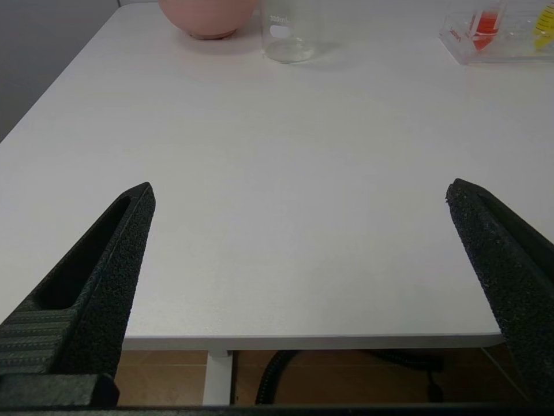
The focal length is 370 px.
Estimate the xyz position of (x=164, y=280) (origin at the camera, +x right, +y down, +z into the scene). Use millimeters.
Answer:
(-75, 48, 248)

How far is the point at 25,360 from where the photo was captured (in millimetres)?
63

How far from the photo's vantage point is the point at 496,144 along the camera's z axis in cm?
33.8

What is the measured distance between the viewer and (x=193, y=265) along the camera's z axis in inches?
10.10

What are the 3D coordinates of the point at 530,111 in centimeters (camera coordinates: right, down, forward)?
(25.4, -9.6, 37.1)

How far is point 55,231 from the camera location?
280 millimetres

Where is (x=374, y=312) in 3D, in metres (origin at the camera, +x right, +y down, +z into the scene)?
(0.060, 0.064, 0.230)

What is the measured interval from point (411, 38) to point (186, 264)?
1.381ft

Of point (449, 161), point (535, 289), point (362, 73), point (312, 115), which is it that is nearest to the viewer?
point (535, 289)

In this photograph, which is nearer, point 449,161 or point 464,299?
point 464,299

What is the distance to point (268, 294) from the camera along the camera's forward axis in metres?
0.24

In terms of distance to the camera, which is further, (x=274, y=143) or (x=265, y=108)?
(x=265, y=108)

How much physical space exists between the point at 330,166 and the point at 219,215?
0.347 feet

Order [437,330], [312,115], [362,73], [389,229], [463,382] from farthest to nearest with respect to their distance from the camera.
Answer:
[463,382], [362,73], [312,115], [389,229], [437,330]

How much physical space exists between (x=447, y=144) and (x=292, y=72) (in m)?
0.19

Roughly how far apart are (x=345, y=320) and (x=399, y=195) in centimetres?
11.9

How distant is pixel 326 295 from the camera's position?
238 millimetres

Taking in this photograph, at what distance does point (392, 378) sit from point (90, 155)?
2.629 feet

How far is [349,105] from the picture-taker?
0.39 meters

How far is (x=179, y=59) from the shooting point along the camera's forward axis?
0.46 m

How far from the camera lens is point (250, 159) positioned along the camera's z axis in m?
0.33

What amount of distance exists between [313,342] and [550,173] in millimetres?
250

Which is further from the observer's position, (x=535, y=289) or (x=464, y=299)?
(x=464, y=299)
